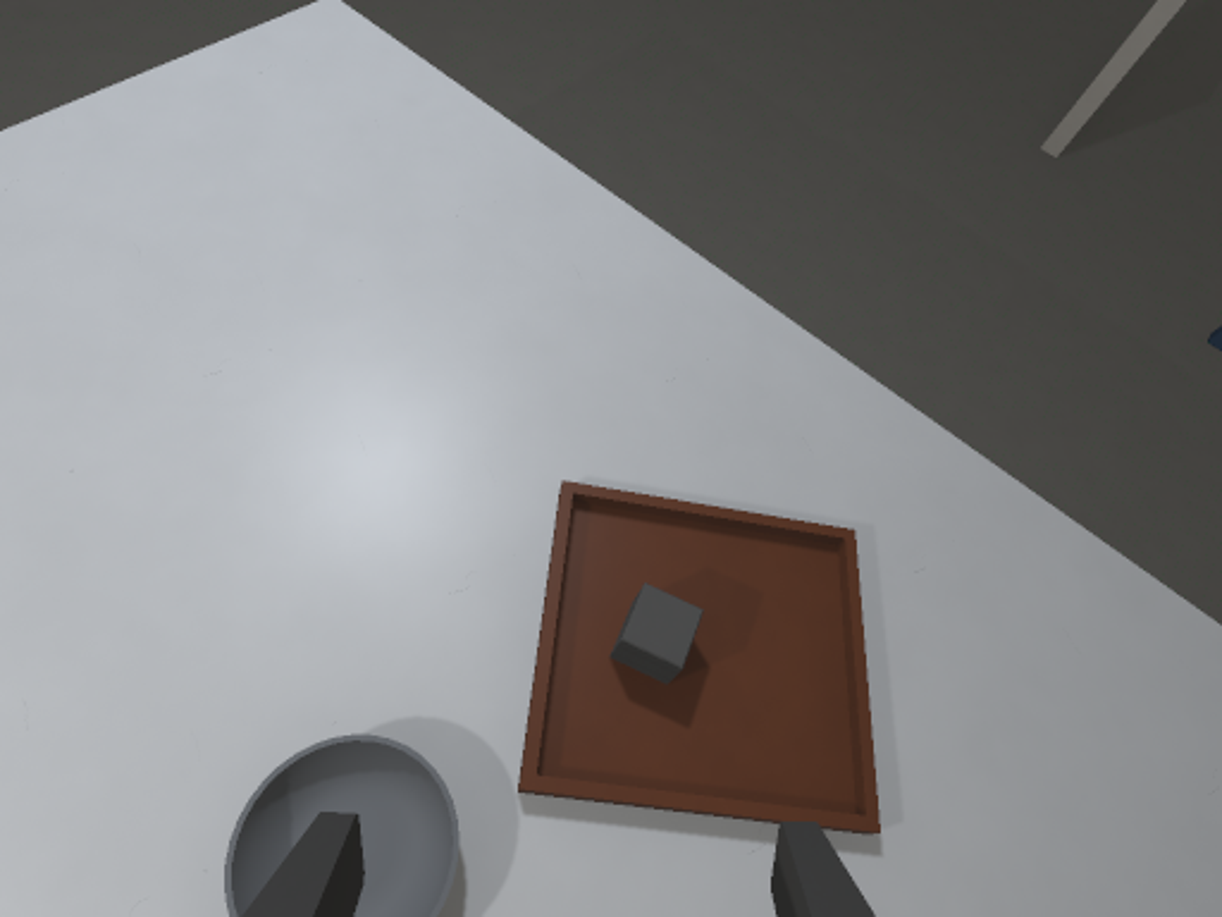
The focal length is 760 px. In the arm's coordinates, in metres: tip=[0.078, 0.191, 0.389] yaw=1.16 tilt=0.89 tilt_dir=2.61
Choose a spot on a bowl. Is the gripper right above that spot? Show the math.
Bowl: at (387, 808)
Spot straight below the gripper: (487, 879)
Error right in the picture ≈ -0.055 m
Error up in the picture ≈ 0.031 m
Picture right, in the arm's axes = (cos(yaw), sin(yaw)) = (cos(1.16), sin(1.16)) = (0.399, 0.917)
Picture up, in the arm's axes = (-sin(yaw), cos(yaw)) = (-0.917, 0.399)
Move = error right × picture right + error up × picture up = -0.055 × (0.399, 0.917) + 0.031 × (-0.917, 0.399) = (-0.050, -0.038) m
Goal = tip + move = (0.078, 0.191) + (-0.050, -0.038) = (0.028, 0.153) m
Length of the move = √((-0.050)² + (-0.038)²) = 0.063 m
Lined up (within 0.02 m)? 0.063 ≥ 0.02, so no
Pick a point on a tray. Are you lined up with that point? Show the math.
Tray: at (741, 684)
Spot straight below the gripper: (487, 879)
Error right in the picture ≈ 0.142 m
Error up in the picture ≈ 0.107 m
Picture right, in the arm's axes = (cos(yaw), sin(yaw)) = (cos(1.16), sin(1.16)) = (0.399, 0.917)
Picture up, in the arm's axes = (-sin(yaw), cos(yaw)) = (-0.917, 0.399)
Move = error right × picture right + error up × picture up = 0.142 × (0.399, 0.917) + 0.107 × (-0.917, 0.399) = (-0.041, 0.173) m
Goal = tip + move = (0.078, 0.191) + (-0.041, 0.173) = (0.037, 0.364) m
Length of the move = √((-0.041)² + 0.173²) = 0.178 m
Lined up (within 0.02 m)? 0.178 ≥ 0.02, so no
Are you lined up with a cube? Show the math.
Cube: at (657, 634)
Spot straight below the gripper: (487, 879)
Error right in the picture ≈ 0.081 m
Error up in the picture ≈ 0.122 m
Picture right, in the arm's axes = (cos(yaw), sin(yaw)) = (cos(1.16), sin(1.16)) = (0.399, 0.917)
Picture up, in the arm's axes = (-sin(yaw), cos(yaw)) = (-0.917, 0.399)
Move = error right × picture right + error up × picture up = 0.081 × (0.399, 0.917) + 0.122 × (-0.917, 0.399) = (-0.080, 0.123) m
Goal = tip + move = (0.078, 0.191) + (-0.080, 0.123) = (-0.002, 0.314) m
Length of the move = √((-0.080)² + 0.123²) = 0.147 m
Lined up (within 0.02 m)? 0.147 ≥ 0.02, so no
